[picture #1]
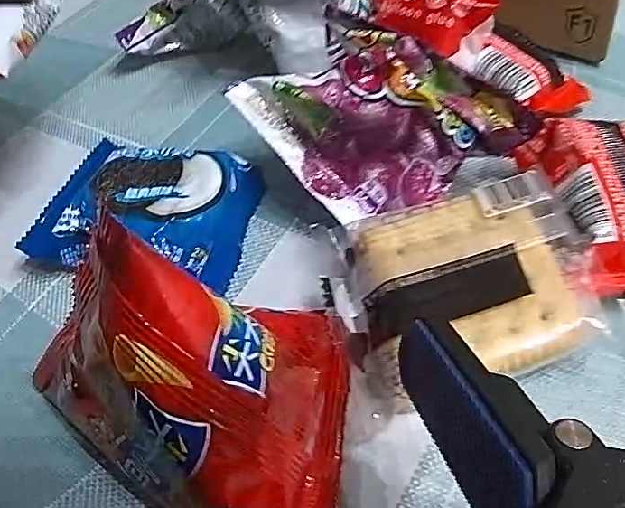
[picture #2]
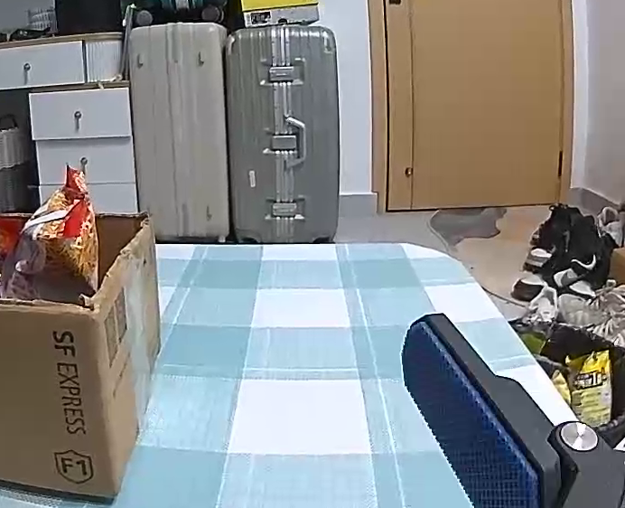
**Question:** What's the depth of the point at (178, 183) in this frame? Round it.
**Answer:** Approx. 200 centimeters.

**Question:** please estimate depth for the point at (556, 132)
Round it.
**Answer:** Approx. 276 centimeters.

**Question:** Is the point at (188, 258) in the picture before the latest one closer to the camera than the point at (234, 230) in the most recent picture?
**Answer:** Yes.

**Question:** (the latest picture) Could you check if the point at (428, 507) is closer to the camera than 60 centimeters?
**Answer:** Yes.

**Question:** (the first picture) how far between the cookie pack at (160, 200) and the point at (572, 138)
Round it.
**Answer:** Approx. 17 centimeters.

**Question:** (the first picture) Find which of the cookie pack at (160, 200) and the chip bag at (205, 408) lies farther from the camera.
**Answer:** The cookie pack.

